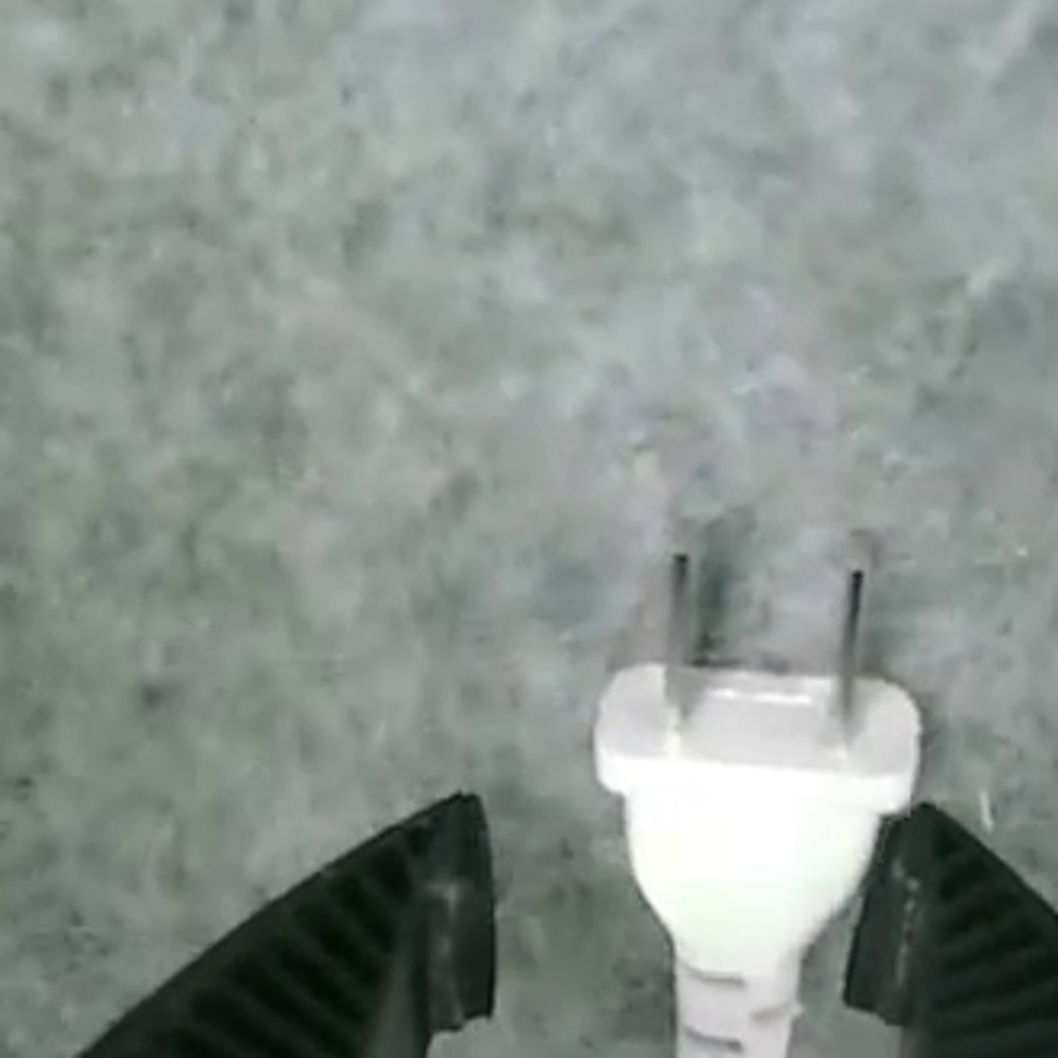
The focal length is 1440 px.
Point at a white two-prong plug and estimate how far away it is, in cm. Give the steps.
Location: (758, 777)
Opposite edges: (599, 750), (863, 874)
Size in pixels = √((863 − 599)² + (874 − 750)²) = 292 px
Real size ≈ 2.3 cm
Depth = focal length × real size ÷ size in pixels = 1440 × 2.3 ÷ 292 = 11.3 cm
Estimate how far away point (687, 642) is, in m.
0.116
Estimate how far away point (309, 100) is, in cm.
9.9
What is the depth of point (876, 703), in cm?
11.3
